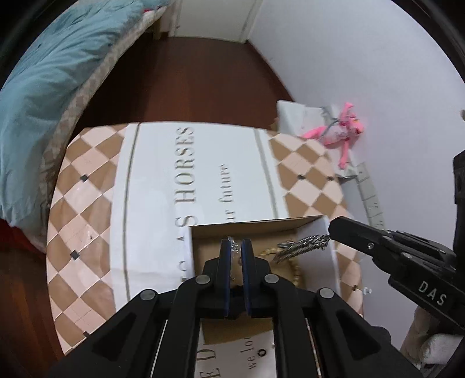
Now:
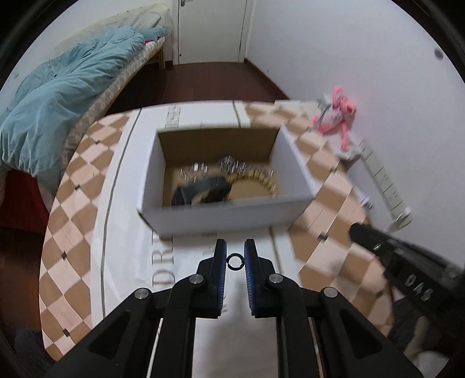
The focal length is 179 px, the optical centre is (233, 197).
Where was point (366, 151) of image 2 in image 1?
[362, 174]
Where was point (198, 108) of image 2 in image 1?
[214, 136]
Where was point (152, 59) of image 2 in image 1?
[147, 30]
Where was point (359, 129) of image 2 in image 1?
[360, 150]
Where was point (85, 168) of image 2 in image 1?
[76, 223]
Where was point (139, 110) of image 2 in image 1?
[138, 124]
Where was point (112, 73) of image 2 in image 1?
[99, 54]
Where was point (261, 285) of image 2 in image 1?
on the gripper
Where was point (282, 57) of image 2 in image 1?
[291, 50]
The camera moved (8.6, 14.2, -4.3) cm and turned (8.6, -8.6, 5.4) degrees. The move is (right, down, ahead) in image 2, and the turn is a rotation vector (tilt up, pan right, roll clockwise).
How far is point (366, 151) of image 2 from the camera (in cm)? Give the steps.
In image 1: (362, 174)
Lens distortion: too large to triangulate
Depth by eye ≈ 65.0 cm
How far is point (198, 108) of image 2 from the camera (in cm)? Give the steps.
In image 1: (214, 136)
Lens distortion: too large to triangulate
Depth by eye ≈ 36.3 cm
